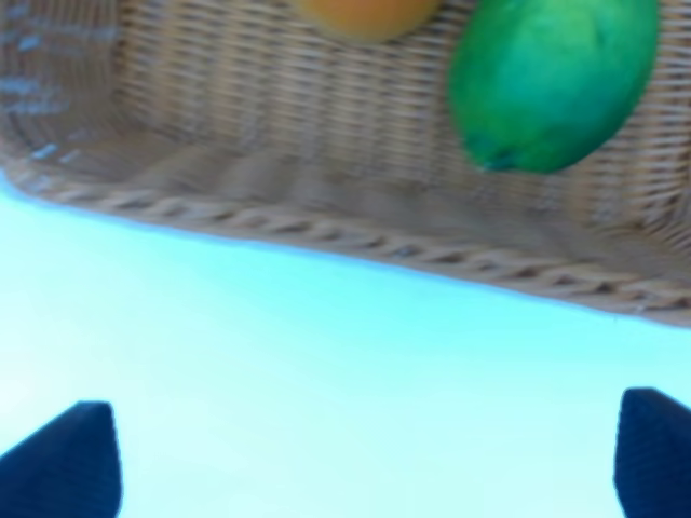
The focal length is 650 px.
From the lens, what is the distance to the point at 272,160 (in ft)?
0.87

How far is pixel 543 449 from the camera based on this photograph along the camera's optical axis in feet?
0.89

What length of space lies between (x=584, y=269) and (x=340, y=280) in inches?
3.75

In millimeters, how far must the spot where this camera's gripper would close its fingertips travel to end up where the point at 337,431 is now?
154

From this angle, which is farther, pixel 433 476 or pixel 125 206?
pixel 433 476

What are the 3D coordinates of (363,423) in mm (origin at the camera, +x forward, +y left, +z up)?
(269, -8, -66)

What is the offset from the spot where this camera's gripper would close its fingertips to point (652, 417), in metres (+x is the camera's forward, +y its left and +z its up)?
(-0.015, -0.044, 0.006)

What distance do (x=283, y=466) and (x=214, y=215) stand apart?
11.4 cm

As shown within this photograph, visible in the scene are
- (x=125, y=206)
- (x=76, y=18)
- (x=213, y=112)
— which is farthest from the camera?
(x=213, y=112)

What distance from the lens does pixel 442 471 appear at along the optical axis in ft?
0.89

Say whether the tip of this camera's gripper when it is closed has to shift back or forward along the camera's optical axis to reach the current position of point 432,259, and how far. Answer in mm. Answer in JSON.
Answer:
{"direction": "forward", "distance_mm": 98}

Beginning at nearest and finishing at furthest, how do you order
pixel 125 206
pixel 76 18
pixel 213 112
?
pixel 125 206 → pixel 76 18 → pixel 213 112

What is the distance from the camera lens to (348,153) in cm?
26.6

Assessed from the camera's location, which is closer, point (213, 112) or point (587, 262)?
point (587, 262)

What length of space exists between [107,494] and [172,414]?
0.15 metres

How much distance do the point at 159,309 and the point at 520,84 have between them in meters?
0.16

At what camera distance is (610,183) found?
271mm

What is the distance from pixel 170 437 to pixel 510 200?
0.557ft

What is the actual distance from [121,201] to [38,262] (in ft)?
0.24

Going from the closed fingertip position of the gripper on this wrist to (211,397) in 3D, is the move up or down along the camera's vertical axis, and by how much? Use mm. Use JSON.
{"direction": "down", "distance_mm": 24}

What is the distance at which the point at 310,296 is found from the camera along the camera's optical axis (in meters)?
0.27

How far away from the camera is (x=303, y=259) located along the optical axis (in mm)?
268

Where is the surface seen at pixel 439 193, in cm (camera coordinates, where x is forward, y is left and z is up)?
(26.5, -3.9, 2.8)

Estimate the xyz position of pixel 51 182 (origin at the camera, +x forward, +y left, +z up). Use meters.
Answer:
(0.211, 0.094, 0.026)

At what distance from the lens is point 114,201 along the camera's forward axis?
8.37 inches

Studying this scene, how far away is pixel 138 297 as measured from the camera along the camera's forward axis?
26.5 centimetres

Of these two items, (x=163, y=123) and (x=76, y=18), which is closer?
(x=76, y=18)
